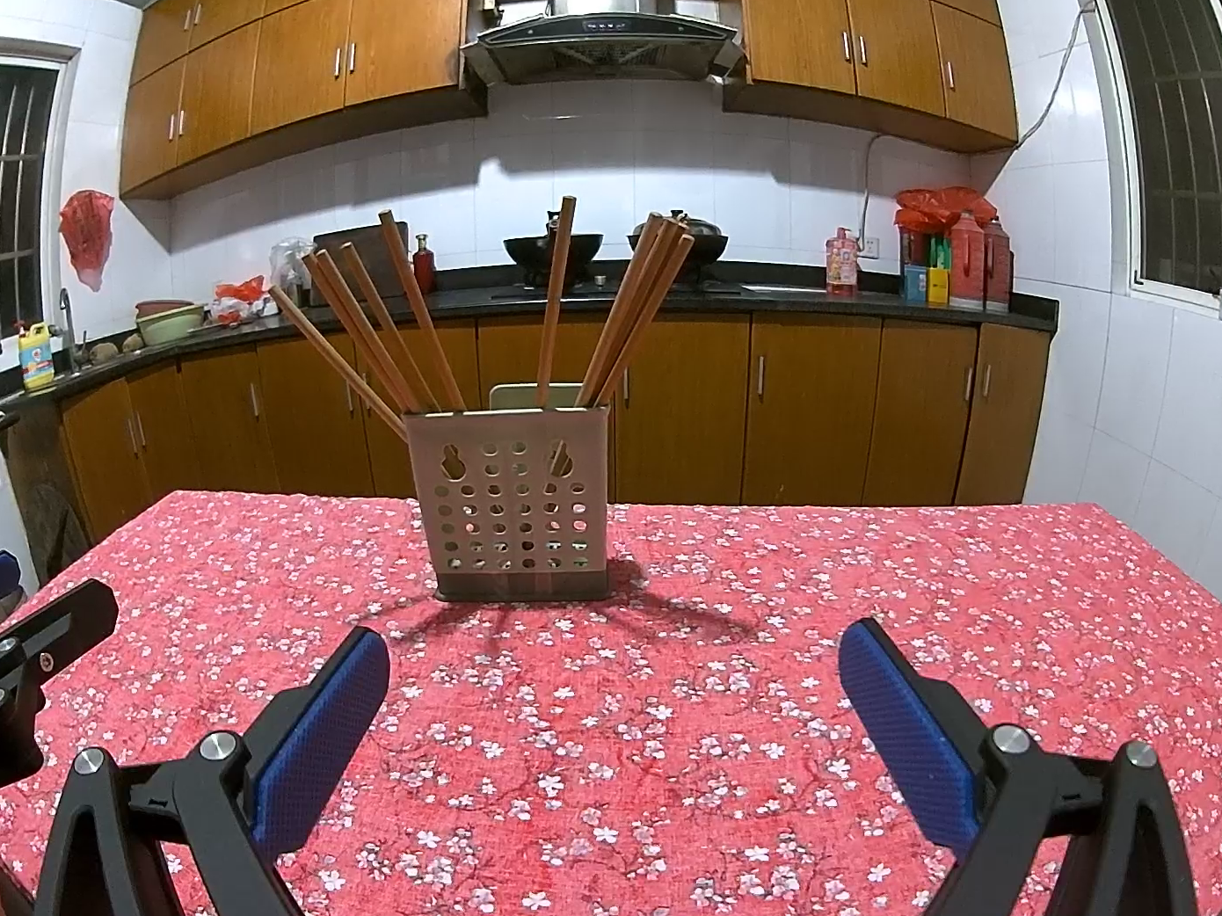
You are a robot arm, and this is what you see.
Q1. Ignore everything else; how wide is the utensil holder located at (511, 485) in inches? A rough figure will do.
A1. 5 in

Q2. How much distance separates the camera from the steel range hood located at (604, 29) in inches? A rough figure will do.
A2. 48 in

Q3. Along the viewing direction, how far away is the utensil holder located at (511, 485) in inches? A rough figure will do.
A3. 14 in

